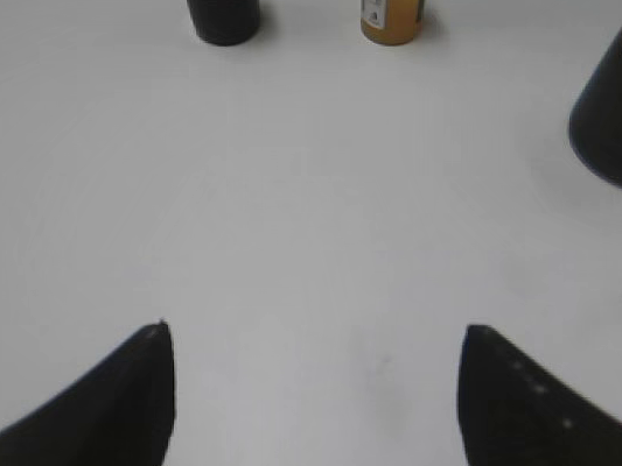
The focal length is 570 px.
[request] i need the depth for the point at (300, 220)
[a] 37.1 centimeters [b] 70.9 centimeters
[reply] [a] 37.1 centimeters
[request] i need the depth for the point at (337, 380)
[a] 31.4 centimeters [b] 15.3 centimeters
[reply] [a] 31.4 centimeters
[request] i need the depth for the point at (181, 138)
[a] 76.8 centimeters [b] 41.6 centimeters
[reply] [b] 41.6 centimeters
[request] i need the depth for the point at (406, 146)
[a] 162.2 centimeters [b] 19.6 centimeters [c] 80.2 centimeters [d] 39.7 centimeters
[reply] [d] 39.7 centimeters
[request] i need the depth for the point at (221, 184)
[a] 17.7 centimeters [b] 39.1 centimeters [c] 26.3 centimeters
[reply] [b] 39.1 centimeters
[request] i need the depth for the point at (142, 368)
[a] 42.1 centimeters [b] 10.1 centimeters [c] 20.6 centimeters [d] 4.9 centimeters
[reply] [b] 10.1 centimeters
